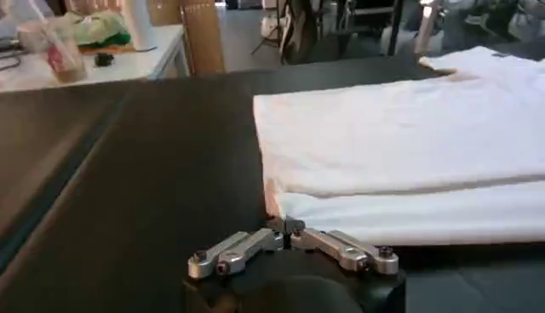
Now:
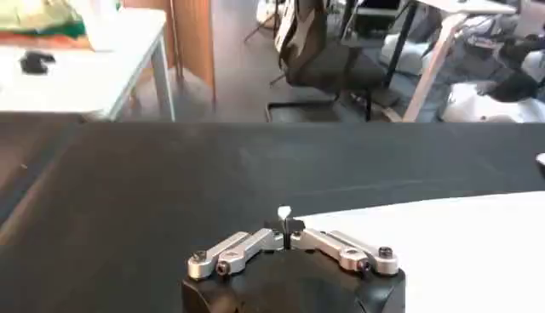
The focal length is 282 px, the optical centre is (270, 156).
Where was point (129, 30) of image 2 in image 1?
[158, 37]
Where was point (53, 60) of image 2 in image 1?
[112, 58]
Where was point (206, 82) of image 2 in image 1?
hidden
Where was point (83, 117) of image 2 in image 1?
[141, 81]
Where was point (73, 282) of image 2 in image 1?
[154, 136]
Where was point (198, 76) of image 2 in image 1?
hidden
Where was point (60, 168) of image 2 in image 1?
[133, 101]
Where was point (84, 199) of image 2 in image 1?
[151, 110]
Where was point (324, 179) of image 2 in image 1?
[295, 88]
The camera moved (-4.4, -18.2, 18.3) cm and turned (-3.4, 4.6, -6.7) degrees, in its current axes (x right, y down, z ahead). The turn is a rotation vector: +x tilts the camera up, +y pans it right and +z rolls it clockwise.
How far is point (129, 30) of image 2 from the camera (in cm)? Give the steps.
Same point in image 1: (158, 37)
Lens distortion: small
With the camera's turn undone = (158, 37) rotated by (3.4, -4.6, 6.7) degrees = (144, -2)
Parallax in y = -2 - 30 = -32 px
Pixels from centre = -2 - 156 = -158 px
Depth = (focal length * move down - pixels from centre * move ahead) / parallax = (282 * (-18.2) - (-158) * 18.3) / (-32) = (-5132.4 - (-2891.4)) / (-32) = -2241 / (-32) = 70.0 cm
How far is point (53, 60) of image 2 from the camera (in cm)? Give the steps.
Same point in image 1: (112, 58)
Lens distortion: small
With the camera's turn undone = (112, 58) rotated by (3.4, -4.6, 6.7) degrees = (91, 13)
Parallax in y = 13 - 60 = -47 px
Pixels from centre = 13 - 156 = -143 px
Depth = (focal length * move down - pixels from centre * move ahead) / parallax = (282 * (-18.2) - (-143) * 18.3) / (-47) = (-5132.4 - (-2616.9)) / (-47) = -2515.5 / (-47) = 53.5 cm
